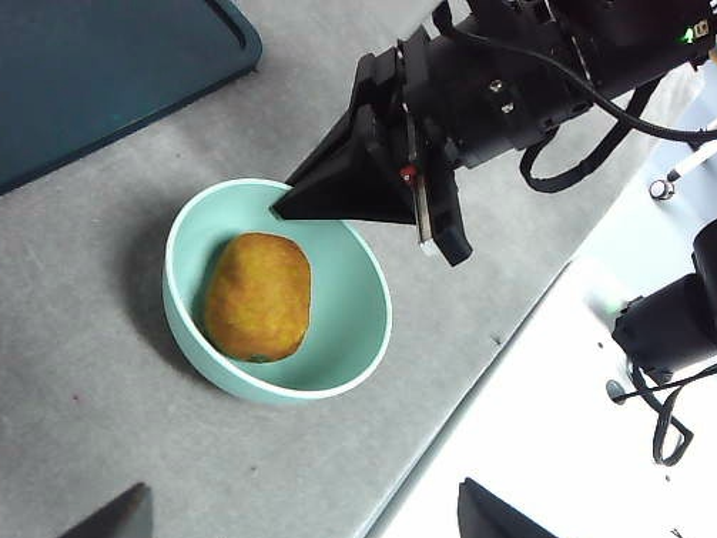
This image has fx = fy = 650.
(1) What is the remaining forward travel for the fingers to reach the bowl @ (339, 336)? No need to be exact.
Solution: ~22 cm.
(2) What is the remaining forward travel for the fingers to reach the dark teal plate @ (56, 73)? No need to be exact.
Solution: ~29 cm.
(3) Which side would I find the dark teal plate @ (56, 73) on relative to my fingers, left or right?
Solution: Left.
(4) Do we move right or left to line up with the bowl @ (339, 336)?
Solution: Right.
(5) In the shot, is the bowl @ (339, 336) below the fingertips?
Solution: No.
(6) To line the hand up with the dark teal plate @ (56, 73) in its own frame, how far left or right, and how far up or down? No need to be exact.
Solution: Left: 14 cm, up: 8 cm.
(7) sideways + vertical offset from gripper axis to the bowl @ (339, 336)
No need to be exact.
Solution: Right: 2 cm, down: 5 cm.
